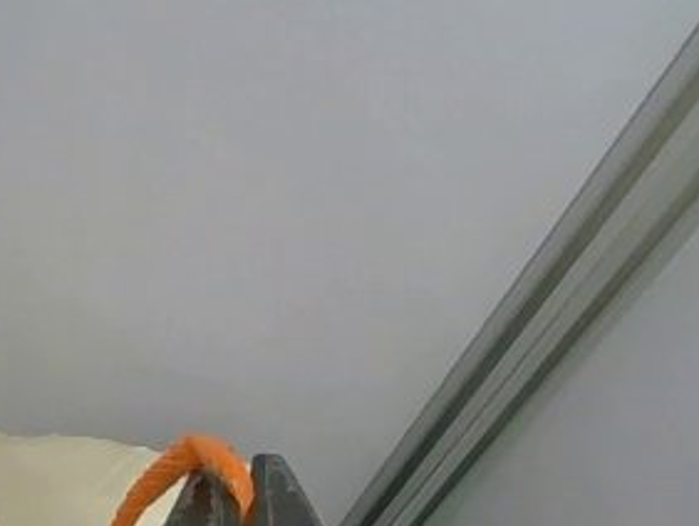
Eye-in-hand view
Which of the two, the spot at (244,251) or the spot at (432,306), is further from the camera?
The spot at (432,306).
Distance of the spot at (55,70) from the lens?
About 27.1 cm.
Between the spot at (164,378) and the spot at (432,306), how far is it?
About 11.3 cm.
Compute the depth of the spot at (350,343) in camera coordinates.
About 40.7 cm.
distance from camera to the spot at (164,378)?
About 38.9 cm.
The spot at (55,70) from the spot at (38,423), distance?
About 17.2 cm.
The spot at (38,423) closer than 27 cm to the lens?
No.
Please tell me the depth of the spot at (648,70) as seen from the camera.
About 34.2 cm.
